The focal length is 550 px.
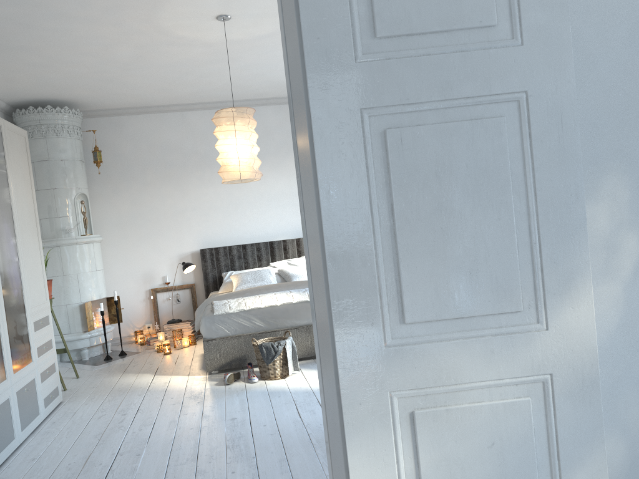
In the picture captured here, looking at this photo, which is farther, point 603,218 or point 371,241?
point 603,218

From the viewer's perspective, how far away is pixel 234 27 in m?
4.38

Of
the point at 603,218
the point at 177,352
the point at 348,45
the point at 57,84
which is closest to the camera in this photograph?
the point at 348,45

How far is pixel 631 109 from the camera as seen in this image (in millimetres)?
1605

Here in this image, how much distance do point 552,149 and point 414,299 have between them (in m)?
0.51

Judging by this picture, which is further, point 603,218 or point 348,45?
point 603,218

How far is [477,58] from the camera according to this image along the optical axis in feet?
4.50

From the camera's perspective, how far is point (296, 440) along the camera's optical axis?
10.3 feet

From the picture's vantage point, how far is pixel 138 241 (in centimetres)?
675

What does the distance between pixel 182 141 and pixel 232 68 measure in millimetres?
1644

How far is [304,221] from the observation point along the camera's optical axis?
5.64 feet

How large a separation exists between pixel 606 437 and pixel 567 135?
899mm

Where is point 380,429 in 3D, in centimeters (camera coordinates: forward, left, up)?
(141, -16, -46)

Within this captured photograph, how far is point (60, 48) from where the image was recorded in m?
4.43

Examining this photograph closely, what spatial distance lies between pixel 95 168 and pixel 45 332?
2939 millimetres

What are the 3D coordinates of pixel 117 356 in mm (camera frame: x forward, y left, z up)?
(6025, 2205, -1163)

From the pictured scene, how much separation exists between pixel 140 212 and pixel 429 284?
5908mm

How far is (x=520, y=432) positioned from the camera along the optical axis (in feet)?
4.66

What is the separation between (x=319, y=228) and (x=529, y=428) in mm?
748

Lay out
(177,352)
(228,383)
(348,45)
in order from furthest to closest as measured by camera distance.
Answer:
(177,352)
(228,383)
(348,45)

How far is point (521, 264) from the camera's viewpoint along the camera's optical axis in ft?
4.62

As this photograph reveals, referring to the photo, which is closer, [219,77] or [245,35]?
[245,35]

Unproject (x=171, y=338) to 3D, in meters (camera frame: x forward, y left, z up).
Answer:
(6.41, 1.72, -1.03)
